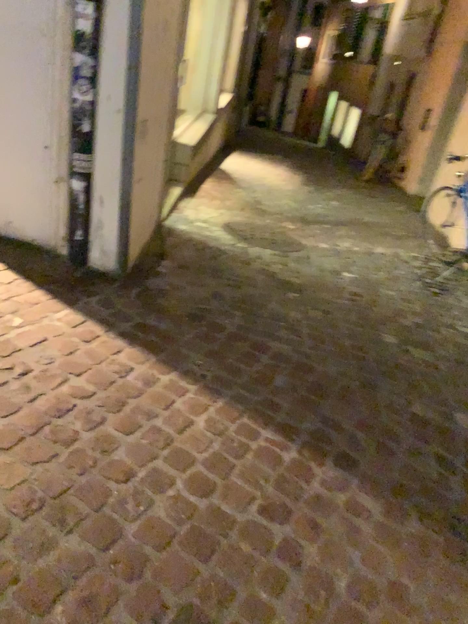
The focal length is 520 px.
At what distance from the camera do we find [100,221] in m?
2.56

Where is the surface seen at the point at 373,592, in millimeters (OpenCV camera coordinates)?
(374, 768, 1381)

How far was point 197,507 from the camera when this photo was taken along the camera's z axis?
1498 mm

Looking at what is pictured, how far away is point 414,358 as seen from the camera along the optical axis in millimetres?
2621

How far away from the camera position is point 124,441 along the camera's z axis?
5.42 feet

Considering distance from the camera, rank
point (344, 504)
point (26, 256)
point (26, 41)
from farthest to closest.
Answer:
point (26, 256) > point (26, 41) > point (344, 504)

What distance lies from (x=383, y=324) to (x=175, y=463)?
1723 millimetres

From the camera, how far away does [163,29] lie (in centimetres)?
229

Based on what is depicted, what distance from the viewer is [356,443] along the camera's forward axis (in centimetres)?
190

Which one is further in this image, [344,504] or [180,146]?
[180,146]

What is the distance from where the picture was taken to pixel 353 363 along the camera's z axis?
2428 mm

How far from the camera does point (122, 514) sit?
55.9 inches

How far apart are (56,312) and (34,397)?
58cm

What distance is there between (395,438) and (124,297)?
4.53 ft

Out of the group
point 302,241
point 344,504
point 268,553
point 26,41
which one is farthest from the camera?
point 302,241

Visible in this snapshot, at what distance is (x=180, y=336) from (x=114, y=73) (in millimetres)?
1188

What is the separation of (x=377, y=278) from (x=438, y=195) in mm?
1252

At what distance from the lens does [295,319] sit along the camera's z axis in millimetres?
2736

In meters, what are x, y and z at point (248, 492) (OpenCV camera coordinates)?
(0.05, 0.58, 1.59)

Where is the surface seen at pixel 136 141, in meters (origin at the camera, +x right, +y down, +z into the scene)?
(-0.47, -0.80, 2.53)

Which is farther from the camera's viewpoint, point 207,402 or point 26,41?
point 26,41

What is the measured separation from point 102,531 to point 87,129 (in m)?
1.78
